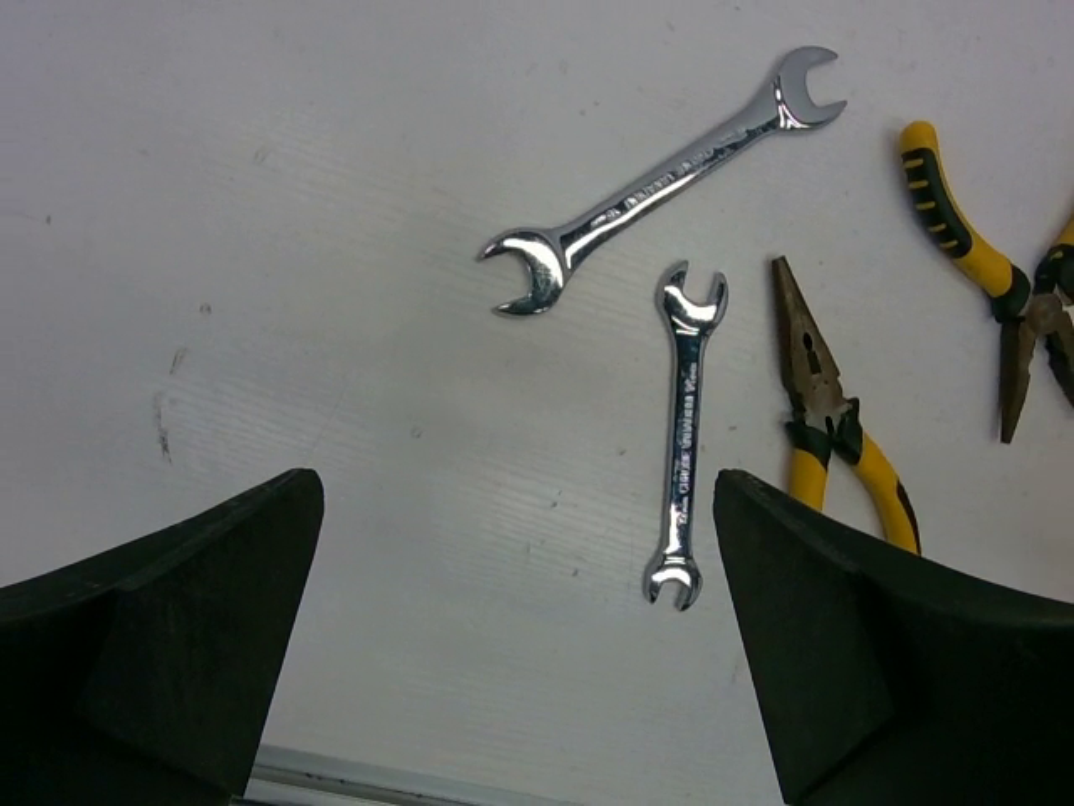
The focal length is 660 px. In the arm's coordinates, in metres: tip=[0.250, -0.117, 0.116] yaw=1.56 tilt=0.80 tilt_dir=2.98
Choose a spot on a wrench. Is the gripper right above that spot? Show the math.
Wrench: pixel (692, 323)
Spot straight below the gripper: (484, 425)
Offset right in the image ≈ 0.087 m
Offset up in the image ≈ 0.041 m
Image right, in the arm's axes = (cos(yaw), sin(yaw)) = (cos(1.56), sin(1.56)) = (0.011, 1.000)
Image up, in the arm's axes = (-sin(yaw), cos(yaw)) = (-1.000, 0.011)
Move = offset right × image right + offset up × image up = 0.087 × (0.011, 1.000) + 0.041 × (-1.000, 0.011) = (-0.040, 0.087) m
Goal = tip + move = (0.250, -0.117) + (-0.040, 0.087) = (0.210, -0.030) m
Length of the move = √((-0.040)² + 0.087²) = 0.096 m
Lined up (within 0.02 m)? 0.096 ≥ 0.02, so no
